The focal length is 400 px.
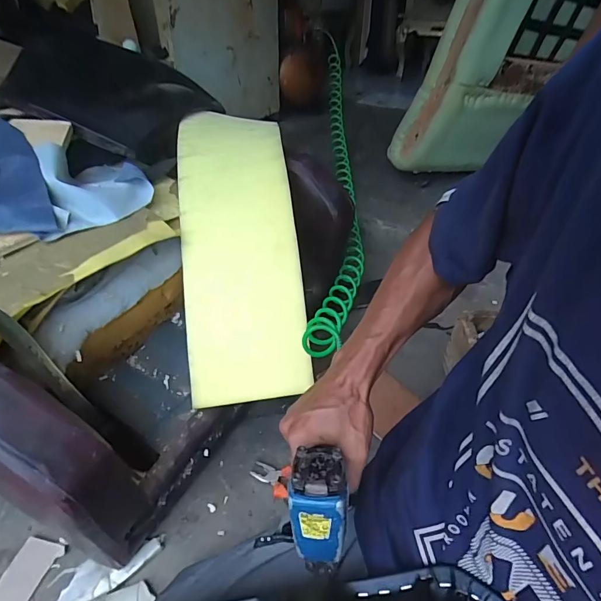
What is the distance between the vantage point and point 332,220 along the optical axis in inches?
31.96

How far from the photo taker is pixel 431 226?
0.418 m

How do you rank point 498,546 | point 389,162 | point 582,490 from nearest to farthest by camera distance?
point 582,490, point 498,546, point 389,162

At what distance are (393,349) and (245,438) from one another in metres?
0.508

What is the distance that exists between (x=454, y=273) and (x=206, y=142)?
590mm

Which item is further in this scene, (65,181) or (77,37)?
(77,37)

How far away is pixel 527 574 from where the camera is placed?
29.2 centimetres

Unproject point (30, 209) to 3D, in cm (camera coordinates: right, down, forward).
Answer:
(-40.9, -13.8, 61.6)

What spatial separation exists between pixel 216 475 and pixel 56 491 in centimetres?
38.0

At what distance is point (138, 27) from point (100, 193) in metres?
0.791

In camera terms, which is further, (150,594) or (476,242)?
(150,594)

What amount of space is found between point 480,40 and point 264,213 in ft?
2.632

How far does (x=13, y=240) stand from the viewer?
1.991ft

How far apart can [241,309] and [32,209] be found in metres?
0.351

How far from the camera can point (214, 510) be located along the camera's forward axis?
2.298 feet

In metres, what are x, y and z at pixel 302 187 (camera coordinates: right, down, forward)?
(0.003, -0.221, 0.795)

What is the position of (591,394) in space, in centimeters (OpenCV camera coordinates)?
(14.7, 4.7, 20.0)

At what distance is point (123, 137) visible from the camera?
808 mm

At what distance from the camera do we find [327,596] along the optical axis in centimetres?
38.7

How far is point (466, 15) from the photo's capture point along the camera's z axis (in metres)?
1.131

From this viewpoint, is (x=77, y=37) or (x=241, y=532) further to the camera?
(x=77, y=37)

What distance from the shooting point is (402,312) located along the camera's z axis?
0.402 m

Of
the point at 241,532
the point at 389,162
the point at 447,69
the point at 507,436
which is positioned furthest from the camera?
the point at 389,162
